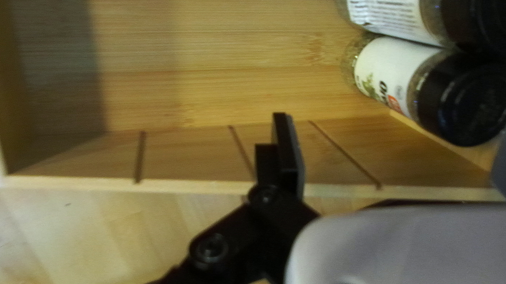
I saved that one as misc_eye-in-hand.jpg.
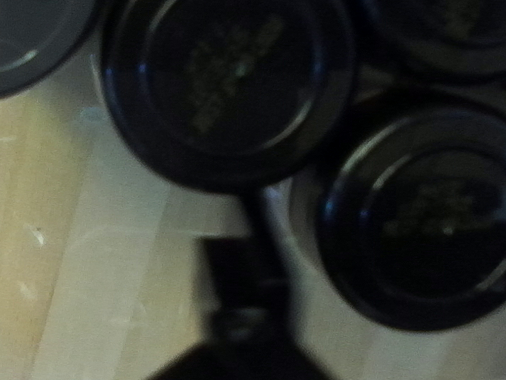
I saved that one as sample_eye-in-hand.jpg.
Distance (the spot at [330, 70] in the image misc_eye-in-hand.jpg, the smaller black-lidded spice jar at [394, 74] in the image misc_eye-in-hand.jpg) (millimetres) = 66
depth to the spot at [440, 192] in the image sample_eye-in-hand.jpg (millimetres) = 141
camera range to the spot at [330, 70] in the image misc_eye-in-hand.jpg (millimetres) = 268
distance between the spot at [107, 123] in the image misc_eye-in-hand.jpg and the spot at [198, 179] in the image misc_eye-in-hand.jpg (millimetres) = 93
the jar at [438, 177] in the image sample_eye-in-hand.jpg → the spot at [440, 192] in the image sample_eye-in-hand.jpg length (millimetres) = 3
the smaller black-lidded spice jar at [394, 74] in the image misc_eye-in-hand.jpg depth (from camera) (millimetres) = 208
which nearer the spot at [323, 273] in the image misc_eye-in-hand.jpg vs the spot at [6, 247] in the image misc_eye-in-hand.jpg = spot at [323, 273] in the image misc_eye-in-hand.jpg
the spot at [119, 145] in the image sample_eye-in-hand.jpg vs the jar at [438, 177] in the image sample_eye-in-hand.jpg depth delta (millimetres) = 94
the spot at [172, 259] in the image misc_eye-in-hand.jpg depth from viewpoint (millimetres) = 316
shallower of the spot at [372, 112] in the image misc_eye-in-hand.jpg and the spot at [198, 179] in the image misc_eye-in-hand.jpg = spot at [198, 179] in the image misc_eye-in-hand.jpg
